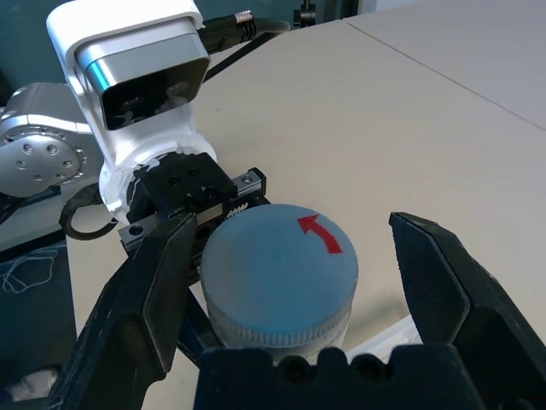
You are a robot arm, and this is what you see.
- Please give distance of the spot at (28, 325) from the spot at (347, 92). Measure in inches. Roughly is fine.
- 45 in
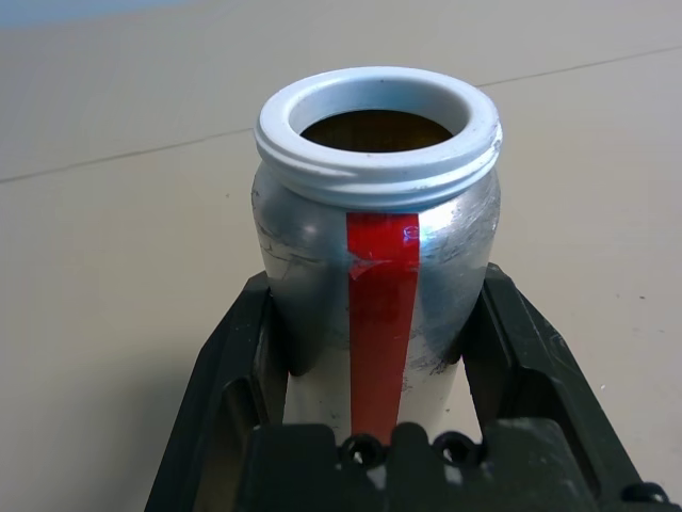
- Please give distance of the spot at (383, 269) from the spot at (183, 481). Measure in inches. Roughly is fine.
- 2 in
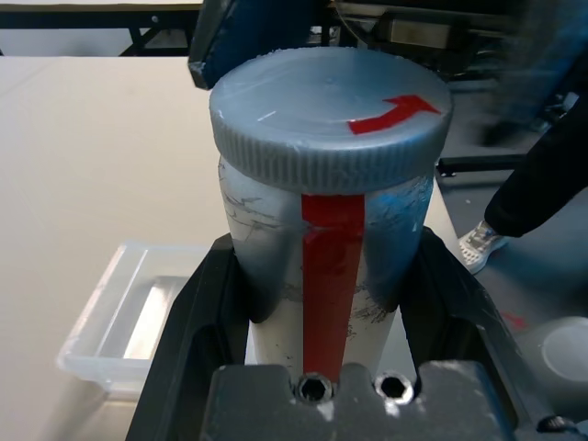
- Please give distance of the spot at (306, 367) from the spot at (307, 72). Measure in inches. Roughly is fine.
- 3 in
